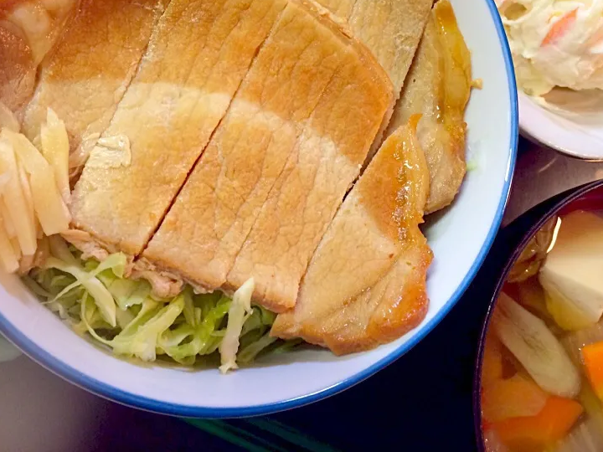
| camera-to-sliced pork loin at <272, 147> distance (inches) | 11.7 |
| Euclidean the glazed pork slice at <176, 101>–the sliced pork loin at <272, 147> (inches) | 1.2 |
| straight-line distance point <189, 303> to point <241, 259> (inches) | 0.8 |
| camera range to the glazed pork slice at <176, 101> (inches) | 11.4 |
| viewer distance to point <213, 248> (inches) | 11.5 |
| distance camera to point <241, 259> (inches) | 11.6 |
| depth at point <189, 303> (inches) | 11.8 |
